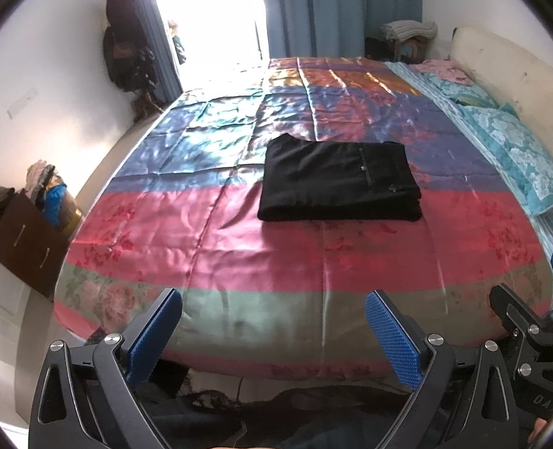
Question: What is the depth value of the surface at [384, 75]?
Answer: It's roughly 103.9 centimetres from the lens.

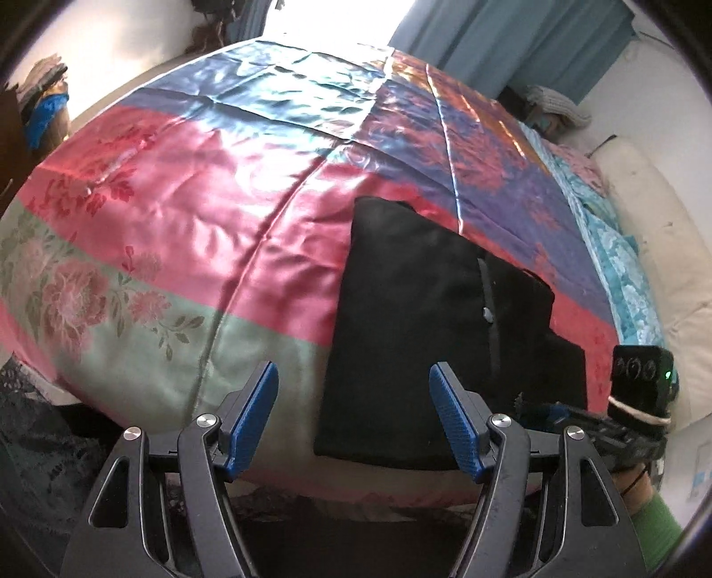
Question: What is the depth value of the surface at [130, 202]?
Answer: It's roughly 19.9 centimetres from the lens.

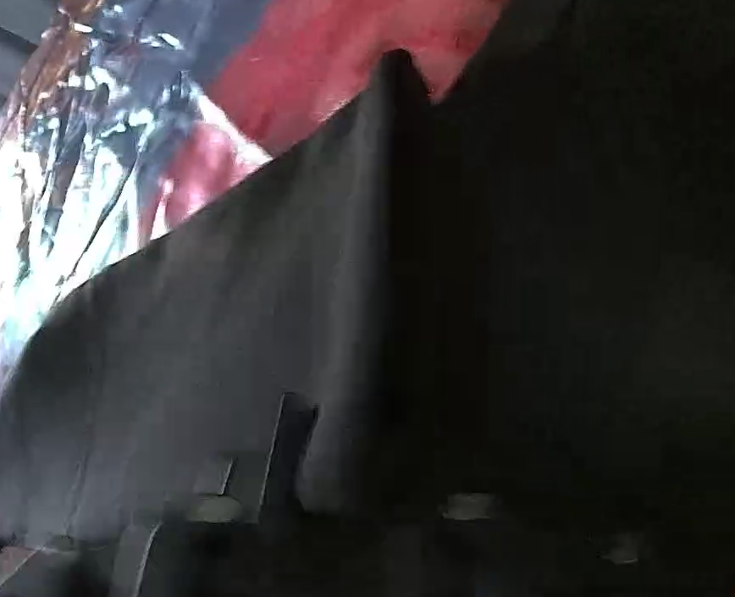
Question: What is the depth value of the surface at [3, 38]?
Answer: It's roughly 161.4 centimetres from the lens.

